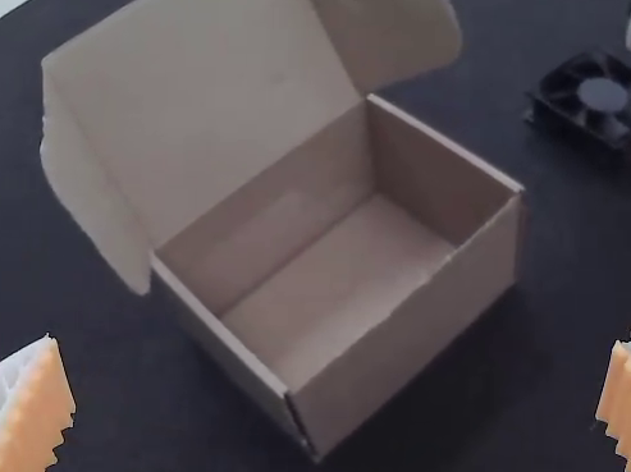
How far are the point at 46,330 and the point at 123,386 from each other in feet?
0.286

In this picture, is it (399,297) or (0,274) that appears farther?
(0,274)

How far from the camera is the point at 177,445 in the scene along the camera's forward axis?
1.339 feet

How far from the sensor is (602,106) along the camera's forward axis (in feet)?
1.633

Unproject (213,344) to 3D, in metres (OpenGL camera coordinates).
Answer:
(-0.058, -0.061, -0.390)

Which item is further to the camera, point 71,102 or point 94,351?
point 94,351

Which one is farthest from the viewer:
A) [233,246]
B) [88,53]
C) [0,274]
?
[0,274]

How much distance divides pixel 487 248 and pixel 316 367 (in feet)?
0.420

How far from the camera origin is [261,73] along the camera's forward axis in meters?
0.406

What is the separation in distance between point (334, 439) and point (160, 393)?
4.77 inches

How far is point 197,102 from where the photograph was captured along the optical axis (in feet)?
1.275

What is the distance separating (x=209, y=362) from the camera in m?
0.443

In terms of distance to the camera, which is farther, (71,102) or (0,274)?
(0,274)

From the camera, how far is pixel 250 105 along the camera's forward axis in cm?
40.6

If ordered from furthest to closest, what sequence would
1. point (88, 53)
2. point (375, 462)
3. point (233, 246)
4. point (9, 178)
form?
1. point (9, 178)
2. point (233, 246)
3. point (375, 462)
4. point (88, 53)

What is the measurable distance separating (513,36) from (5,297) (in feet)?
1.631

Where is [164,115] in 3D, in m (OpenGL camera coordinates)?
(-0.084, 0.067, -0.379)

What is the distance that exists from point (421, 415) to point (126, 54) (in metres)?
0.262

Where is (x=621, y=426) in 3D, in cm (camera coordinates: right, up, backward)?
(5.7, -3.6, -11.7)

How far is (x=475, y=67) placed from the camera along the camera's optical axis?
58.6 centimetres

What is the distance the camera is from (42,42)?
761 mm

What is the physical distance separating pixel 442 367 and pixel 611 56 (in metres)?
0.312

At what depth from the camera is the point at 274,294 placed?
46.6 centimetres
